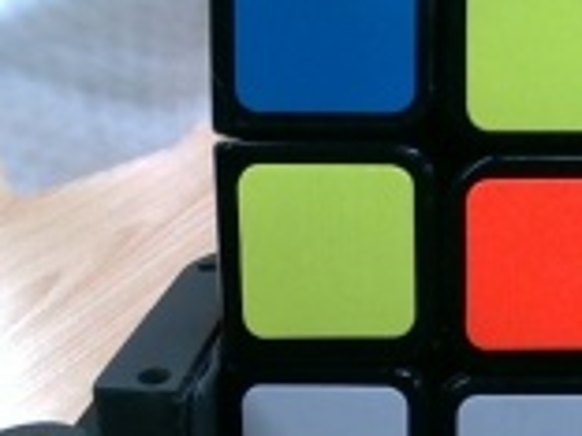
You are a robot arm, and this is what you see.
Camera-to-point at (557, 132) range? A rough figure will do. Don't use digits.
=> Three inches
Can you see whether the point at (1, 326) or the point at (576, 322) is farther from the camera?
=> The point at (1, 326)
Assess if the point at (31, 296) is at a larger distance from the camera than the point at (143, 411). Yes or no?
=> Yes
What's the distance to the point at (326, 61) from the camera position? A rough figure will do. Don't use digits.
=> Three inches
Where along the depth axis is the point at (389, 136), counting from the camera? A rough figure will do. Don't use digits.
=> Three inches
